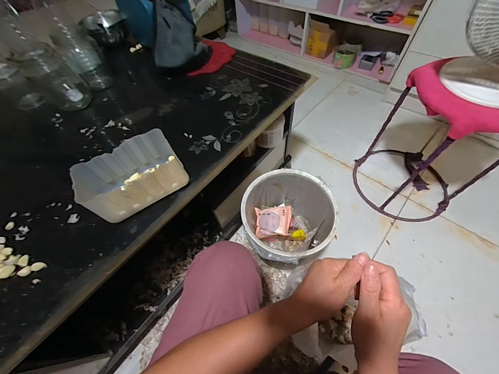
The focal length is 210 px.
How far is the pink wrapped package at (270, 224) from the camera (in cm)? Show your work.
Endpoints: (256, 222), (290, 222)
Actual size ≈ 10.4 cm
Size in the image = 290 - 256 = 34 px
Depth = focal length · actual size / size in the image = 210 · 10.4 / 34 = 64.2 cm
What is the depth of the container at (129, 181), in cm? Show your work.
Endpoints: (76, 203), (175, 153)
Actual size ≈ 20.0 cm
Size in the image = √((175 - 76)² + (203 - 153)²) = 111 px
Depth = focal length · actual size / size in the image = 210 · 20.0 / 111 = 37.8 cm
